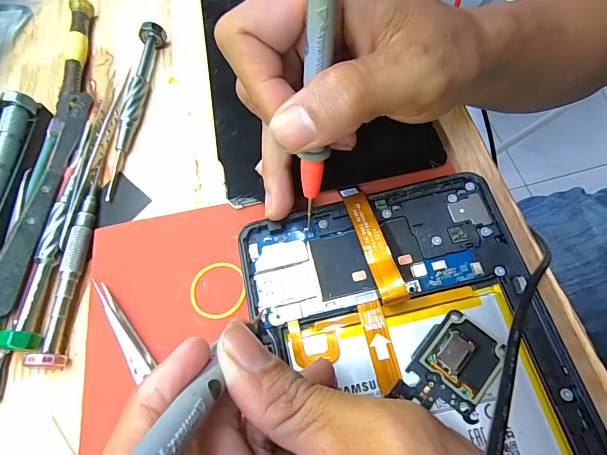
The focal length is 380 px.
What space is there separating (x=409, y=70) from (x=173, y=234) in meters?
0.138

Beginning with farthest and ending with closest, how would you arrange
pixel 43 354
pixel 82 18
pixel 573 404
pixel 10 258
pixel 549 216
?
pixel 549 216
pixel 82 18
pixel 10 258
pixel 43 354
pixel 573 404

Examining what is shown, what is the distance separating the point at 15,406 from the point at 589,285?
37.4 centimetres

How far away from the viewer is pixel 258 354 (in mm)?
119

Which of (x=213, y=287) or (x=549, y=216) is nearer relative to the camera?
(x=213, y=287)

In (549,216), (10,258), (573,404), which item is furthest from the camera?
(549,216)

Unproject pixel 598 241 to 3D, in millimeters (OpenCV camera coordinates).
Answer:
(231, 11, 294)

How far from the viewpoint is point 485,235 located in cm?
17.5

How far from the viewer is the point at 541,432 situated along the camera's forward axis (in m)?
0.146

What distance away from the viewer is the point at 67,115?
0.238 m

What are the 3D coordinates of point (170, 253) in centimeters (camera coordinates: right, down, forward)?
(-6.8, 1.3, 19.3)

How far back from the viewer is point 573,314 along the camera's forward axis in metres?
0.169

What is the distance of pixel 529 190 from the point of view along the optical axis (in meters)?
0.989

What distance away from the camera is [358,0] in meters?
0.129

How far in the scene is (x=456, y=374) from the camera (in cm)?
15.1

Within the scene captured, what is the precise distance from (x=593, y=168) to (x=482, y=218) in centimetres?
108.5

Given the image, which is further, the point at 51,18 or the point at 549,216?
the point at 549,216

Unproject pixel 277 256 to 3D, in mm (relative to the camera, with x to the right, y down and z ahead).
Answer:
(-13, 14, 182)

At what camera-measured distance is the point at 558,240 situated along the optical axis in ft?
1.006

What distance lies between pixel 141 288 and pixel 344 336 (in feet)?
0.335

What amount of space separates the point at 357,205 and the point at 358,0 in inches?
3.36

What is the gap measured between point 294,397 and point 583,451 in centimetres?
11.7

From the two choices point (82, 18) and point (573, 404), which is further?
point (82, 18)
